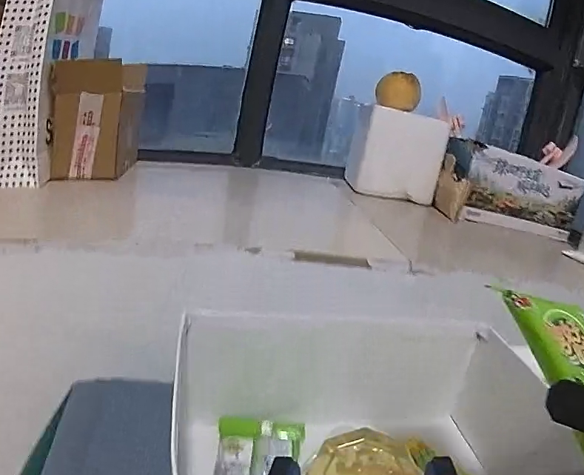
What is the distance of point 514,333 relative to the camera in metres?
0.573

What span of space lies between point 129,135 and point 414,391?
700mm

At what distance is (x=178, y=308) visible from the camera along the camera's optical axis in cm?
49.5

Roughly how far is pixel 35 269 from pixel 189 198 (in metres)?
0.270

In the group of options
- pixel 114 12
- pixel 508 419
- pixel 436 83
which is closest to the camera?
pixel 508 419

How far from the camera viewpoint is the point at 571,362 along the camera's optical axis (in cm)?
17.4

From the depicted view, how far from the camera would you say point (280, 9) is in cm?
91.9

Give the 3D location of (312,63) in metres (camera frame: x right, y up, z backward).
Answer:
(0.034, 0.404, -0.997)

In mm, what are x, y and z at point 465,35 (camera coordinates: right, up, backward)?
(385, 512, -975)

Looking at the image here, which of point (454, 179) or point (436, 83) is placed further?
point (436, 83)

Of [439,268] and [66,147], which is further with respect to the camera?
[66,147]

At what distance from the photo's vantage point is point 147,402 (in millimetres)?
417

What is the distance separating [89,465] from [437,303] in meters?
0.431

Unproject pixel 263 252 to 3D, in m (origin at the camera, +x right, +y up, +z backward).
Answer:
(-0.031, -0.016, -0.499)

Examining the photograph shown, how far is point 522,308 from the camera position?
0.194m

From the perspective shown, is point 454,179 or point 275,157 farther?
point 275,157

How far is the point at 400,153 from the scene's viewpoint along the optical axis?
861 millimetres

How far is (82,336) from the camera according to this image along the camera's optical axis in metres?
0.487

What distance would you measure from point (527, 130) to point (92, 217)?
1035mm

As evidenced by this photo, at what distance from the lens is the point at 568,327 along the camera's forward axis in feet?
0.634

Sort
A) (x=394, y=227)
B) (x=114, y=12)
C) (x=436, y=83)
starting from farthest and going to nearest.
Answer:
1. (x=436, y=83)
2. (x=114, y=12)
3. (x=394, y=227)

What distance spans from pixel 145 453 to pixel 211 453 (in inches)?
2.35

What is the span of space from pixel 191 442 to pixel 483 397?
11.05 inches
